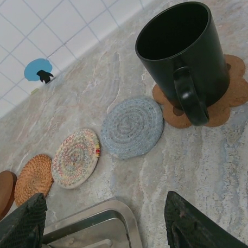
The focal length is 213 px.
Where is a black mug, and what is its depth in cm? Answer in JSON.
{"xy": [186, 50], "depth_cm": 19.2}
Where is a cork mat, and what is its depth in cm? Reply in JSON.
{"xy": [237, 85], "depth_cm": 24.9}
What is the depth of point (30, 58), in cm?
56.8
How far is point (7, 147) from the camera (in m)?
0.541
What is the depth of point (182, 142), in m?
0.263
